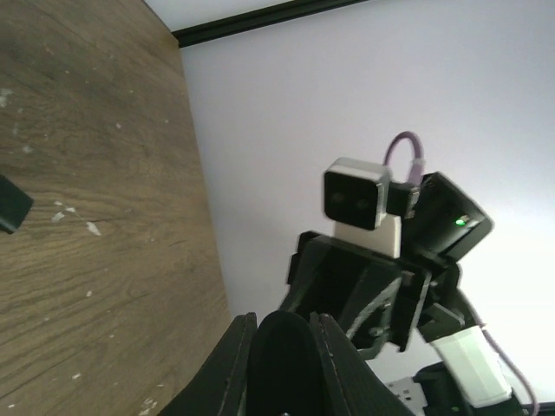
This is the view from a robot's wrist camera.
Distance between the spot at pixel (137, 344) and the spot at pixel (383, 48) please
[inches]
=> 30.6
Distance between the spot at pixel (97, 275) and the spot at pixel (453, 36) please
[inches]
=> 33.8
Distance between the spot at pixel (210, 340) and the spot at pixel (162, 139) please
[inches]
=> 15.0
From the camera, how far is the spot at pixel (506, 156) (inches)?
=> 29.9
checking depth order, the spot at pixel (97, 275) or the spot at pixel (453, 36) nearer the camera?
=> spot at pixel (97, 275)
